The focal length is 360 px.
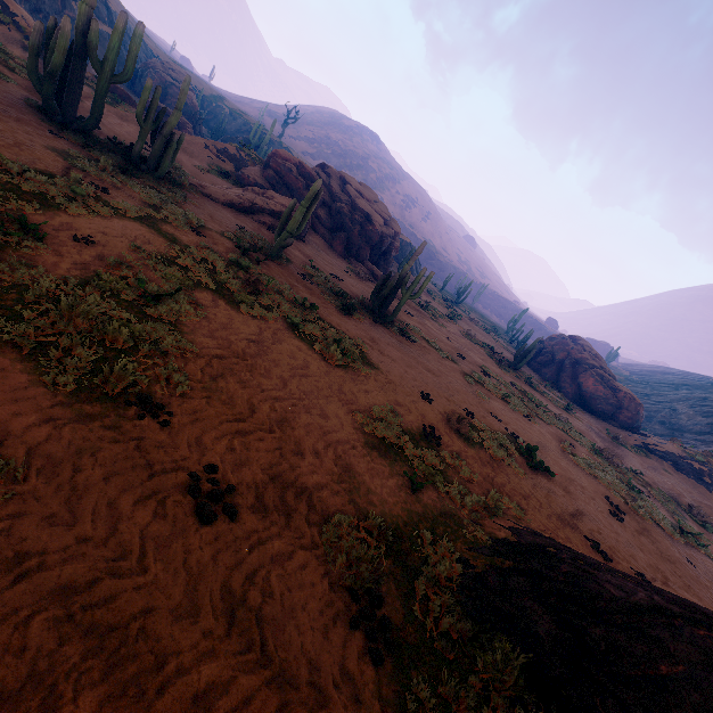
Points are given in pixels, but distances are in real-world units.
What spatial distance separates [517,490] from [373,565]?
6269mm

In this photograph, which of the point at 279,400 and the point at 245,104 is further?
the point at 245,104

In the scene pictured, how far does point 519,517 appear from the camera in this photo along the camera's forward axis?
7.97m

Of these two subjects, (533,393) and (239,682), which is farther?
(533,393)

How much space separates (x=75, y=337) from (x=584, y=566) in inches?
324

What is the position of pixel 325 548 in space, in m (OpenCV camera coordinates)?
(-0.39, 2.41, 4.60)

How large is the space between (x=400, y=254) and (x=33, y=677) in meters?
43.6

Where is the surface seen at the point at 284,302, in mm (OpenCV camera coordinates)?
(-2205, -1659, 11083)

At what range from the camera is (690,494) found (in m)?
23.0

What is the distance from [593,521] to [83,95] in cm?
3015

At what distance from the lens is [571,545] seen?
826 centimetres

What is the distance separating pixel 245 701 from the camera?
2996 mm

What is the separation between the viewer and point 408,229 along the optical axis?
72.0 meters

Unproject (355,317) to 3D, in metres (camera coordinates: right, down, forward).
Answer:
(-0.03, -1.59, 14.56)

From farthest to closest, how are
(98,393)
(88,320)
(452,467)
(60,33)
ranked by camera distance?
(60,33)
(452,467)
(88,320)
(98,393)

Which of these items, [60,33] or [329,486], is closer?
[329,486]

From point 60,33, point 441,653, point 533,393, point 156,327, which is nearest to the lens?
point 441,653

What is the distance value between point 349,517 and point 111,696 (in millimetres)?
3154

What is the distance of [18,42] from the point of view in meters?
19.3

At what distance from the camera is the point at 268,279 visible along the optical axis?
11170 millimetres

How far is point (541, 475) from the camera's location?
11.7m

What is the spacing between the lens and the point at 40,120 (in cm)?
1241

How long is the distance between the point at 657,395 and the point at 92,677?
2722 inches
